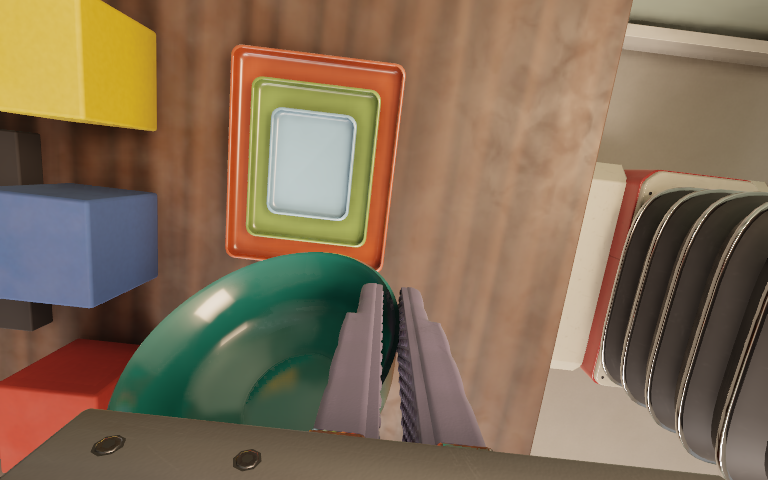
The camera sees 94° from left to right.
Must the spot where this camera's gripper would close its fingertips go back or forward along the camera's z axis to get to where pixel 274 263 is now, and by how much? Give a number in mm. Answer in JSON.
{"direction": "forward", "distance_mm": 45}

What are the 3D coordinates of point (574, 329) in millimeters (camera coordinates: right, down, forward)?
(539, 253, 1021)

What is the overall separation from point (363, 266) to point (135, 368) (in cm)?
13.5

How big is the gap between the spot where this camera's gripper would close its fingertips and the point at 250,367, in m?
0.109

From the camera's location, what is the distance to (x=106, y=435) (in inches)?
2.54

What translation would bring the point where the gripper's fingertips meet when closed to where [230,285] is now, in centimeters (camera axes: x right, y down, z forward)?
(-10.7, -0.6, 4.0)

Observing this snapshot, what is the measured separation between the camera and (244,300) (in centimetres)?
25.0

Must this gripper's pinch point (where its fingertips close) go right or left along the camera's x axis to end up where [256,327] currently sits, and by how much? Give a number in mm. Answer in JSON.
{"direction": "left", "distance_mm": 93}

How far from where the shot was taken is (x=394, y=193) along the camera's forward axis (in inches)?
14.41

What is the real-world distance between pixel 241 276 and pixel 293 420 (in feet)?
0.326

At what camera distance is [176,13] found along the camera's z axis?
1.097 ft

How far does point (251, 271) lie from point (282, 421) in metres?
0.098

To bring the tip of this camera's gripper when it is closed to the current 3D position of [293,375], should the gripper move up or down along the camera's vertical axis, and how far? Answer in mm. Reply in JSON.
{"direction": "down", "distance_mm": 50}

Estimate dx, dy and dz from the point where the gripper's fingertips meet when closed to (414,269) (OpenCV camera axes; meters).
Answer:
(0.029, -0.006, 0.177)

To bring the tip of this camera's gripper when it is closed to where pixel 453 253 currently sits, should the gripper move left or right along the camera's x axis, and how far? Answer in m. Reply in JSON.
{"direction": "right", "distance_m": 0.070}

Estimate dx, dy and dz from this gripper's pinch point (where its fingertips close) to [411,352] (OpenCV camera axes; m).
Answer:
(0.007, 0.004, -0.075)

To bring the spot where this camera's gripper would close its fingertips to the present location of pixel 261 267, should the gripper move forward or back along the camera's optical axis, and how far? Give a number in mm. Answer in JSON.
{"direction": "forward", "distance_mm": 45}

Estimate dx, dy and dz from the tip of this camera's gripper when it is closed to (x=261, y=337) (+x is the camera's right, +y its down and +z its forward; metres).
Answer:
(-0.089, 0.031, 0.047)

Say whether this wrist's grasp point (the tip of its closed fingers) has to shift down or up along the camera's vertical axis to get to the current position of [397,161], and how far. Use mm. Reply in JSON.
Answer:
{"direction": "up", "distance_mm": 115}

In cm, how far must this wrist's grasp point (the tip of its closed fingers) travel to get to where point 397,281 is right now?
18.0
